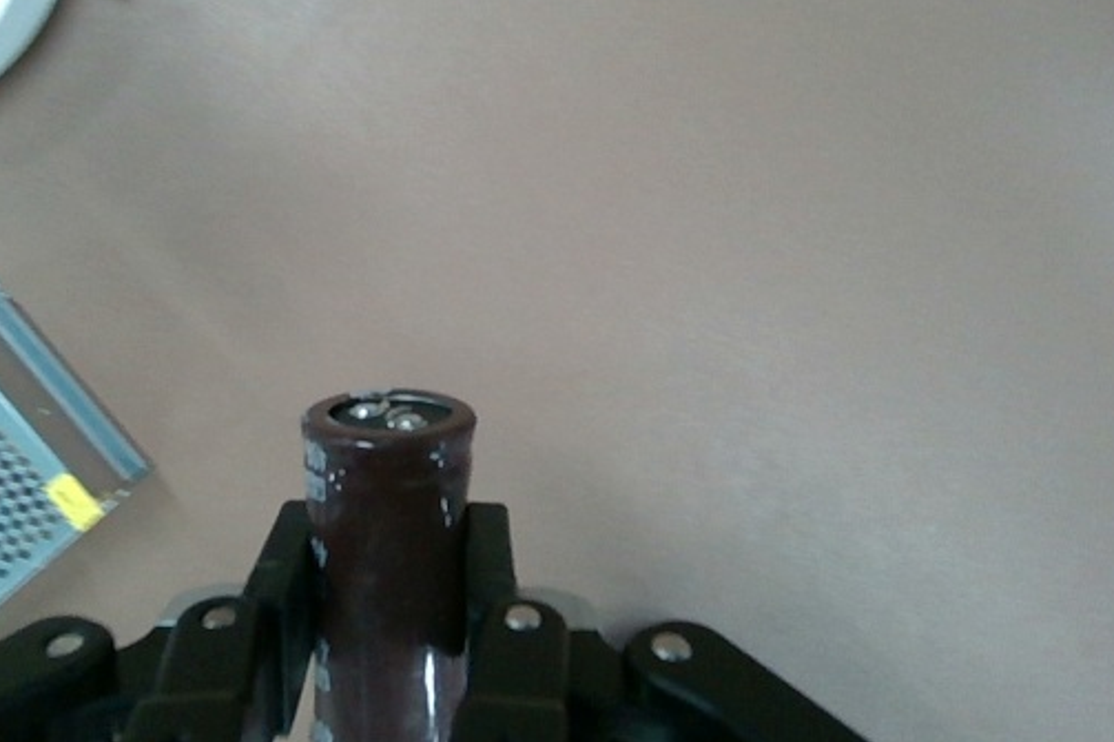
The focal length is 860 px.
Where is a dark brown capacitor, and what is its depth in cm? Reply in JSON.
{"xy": [386, 452], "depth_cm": 12.9}
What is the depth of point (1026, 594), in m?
0.32
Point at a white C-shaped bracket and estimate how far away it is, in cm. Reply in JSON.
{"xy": [3, 25], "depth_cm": 30.2}
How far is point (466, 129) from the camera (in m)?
0.32
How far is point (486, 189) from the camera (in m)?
0.32
